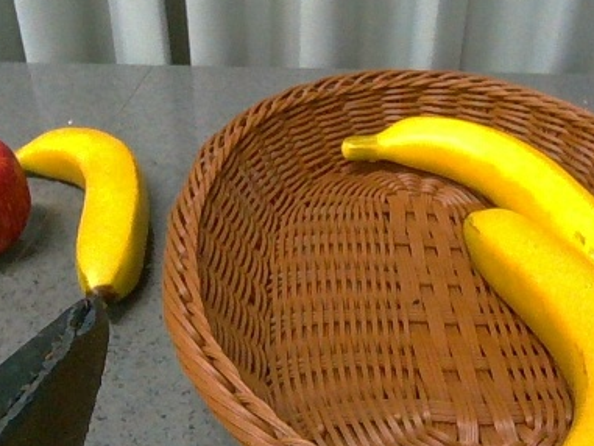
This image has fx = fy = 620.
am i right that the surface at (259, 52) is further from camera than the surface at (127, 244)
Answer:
Yes
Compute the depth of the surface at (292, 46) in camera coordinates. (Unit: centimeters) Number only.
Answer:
64.0
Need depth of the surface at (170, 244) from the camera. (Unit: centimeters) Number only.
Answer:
27.1
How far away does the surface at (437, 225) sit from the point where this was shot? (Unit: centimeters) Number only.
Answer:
37.4
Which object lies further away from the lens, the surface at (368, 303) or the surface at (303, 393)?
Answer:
surface at (368, 303)
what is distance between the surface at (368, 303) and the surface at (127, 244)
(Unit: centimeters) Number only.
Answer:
12.9
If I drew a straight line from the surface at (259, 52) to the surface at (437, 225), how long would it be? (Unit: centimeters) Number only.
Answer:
35.5
